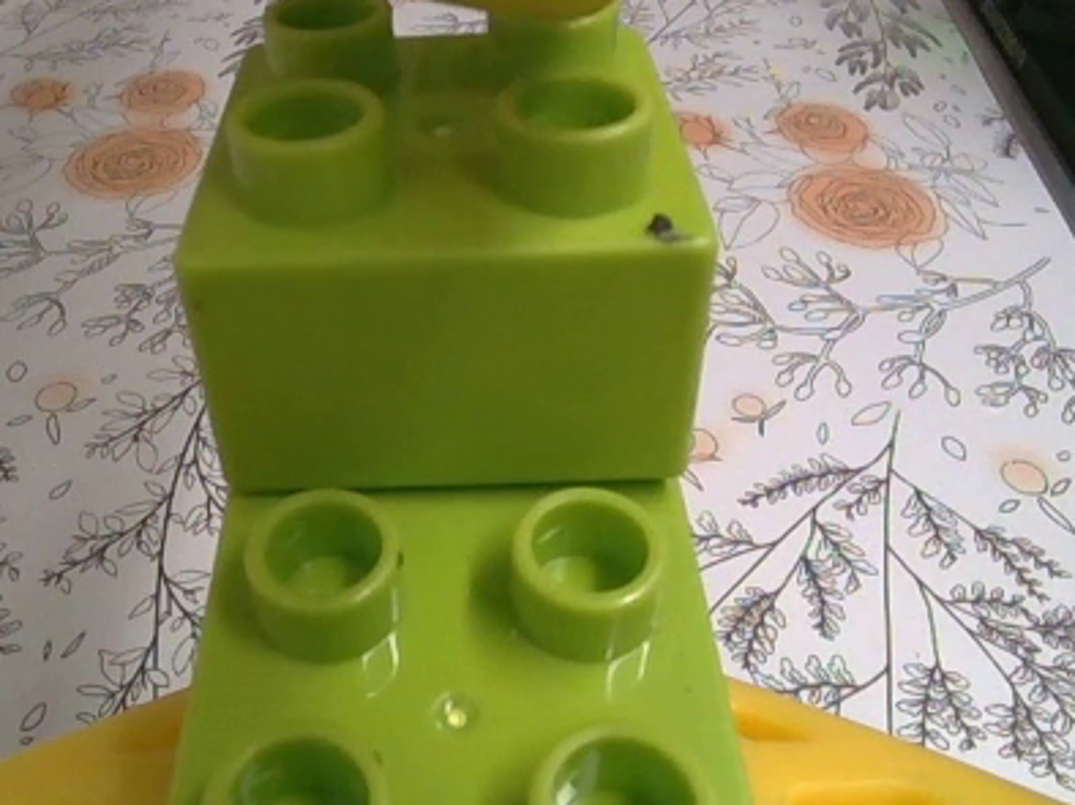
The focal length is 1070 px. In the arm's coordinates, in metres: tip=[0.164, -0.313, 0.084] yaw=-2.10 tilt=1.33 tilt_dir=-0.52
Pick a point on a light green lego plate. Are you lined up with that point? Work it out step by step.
Light green lego plate: at (459, 765)
Spot straight below the gripper: (455, 734)
Gap right in the image: about 0.001 m
Gap up in the image: about -0.020 m
Image right, in the arm's axes = (cos(yaw), sin(yaw)) = (cos(-2.10), sin(-2.10)) = (-0.505, -0.863)
Image up, in the arm's axes = (-sin(yaw), cos(yaw)) = (0.863, -0.505)
Move = gap right * image right + gap up * image up = 0.001 * (-0.505, -0.863) + (-0.020) * (0.863, -0.505) = (-0.018, 0.009) m
Goal = tip + move = (0.164, -0.313) + (-0.018, 0.009) = (0.146, -0.304) m
Distance to move = sqrt((-0.018)^2 + 0.009^2) = 0.02012 m
Lined up (within 0.02 m)? 0.02012 >= 0.02, so no
